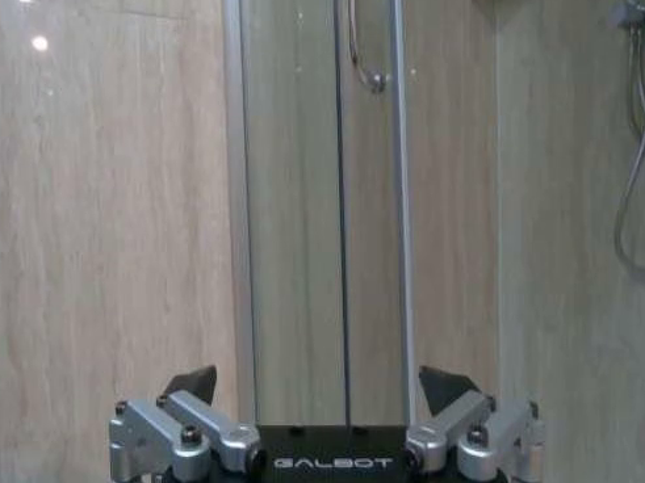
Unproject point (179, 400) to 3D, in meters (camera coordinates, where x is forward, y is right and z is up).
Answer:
(0.151, -0.052, -0.043)

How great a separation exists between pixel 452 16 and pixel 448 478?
4.166ft

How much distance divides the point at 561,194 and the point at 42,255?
123.0 centimetres

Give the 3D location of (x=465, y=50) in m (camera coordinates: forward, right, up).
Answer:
(1.267, 0.414, 0.417)

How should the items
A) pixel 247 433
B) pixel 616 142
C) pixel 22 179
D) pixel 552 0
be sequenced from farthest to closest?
pixel 552 0 > pixel 616 142 > pixel 22 179 > pixel 247 433

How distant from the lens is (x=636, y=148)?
3.401ft

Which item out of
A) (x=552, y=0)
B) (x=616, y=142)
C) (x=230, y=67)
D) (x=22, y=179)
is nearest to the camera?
(x=22, y=179)

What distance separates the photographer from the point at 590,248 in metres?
1.12

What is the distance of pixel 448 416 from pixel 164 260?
0.80 m

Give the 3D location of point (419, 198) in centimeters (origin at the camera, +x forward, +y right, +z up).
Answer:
(119.8, 26.5, 8.9)

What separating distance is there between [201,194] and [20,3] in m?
0.41

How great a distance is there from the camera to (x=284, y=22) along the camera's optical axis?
947 mm

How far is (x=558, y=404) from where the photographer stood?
1197mm

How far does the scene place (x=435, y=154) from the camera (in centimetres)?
122.4

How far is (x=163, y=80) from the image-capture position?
2.767 feet

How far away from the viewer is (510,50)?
1292 millimetres

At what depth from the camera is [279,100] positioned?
0.95 meters

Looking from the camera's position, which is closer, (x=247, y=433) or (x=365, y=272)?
(x=247, y=433)

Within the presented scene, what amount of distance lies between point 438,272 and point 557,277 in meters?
0.31

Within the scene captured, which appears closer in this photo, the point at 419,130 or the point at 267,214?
the point at 267,214

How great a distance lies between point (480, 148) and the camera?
51.29 inches

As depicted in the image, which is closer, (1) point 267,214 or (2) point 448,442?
(2) point 448,442

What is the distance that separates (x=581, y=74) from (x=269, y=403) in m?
0.99
